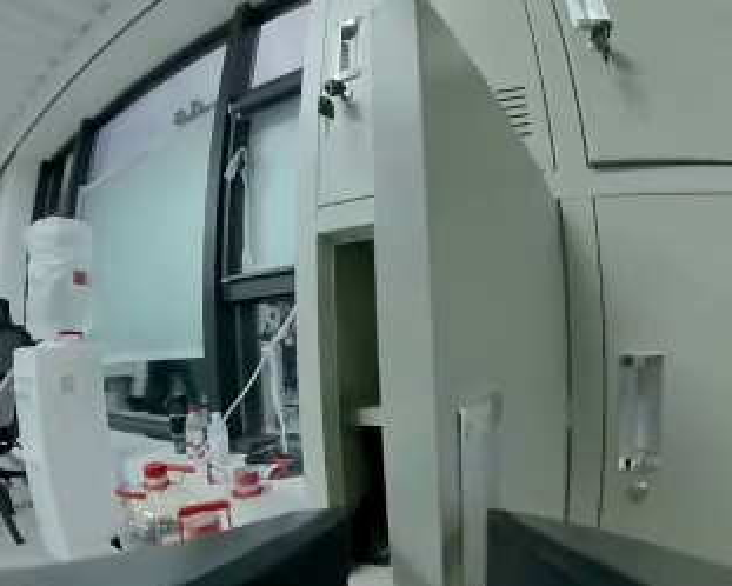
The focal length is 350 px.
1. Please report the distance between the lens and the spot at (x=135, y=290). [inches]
The depth is 74 in.
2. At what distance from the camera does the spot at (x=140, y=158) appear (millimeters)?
Its depth is about 2019 mm.
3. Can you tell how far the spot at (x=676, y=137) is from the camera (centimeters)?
Looks like 25 cm.
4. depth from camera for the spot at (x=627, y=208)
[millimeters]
It's 272 mm away.
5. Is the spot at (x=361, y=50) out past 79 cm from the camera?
No
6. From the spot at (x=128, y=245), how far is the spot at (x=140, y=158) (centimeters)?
54 cm
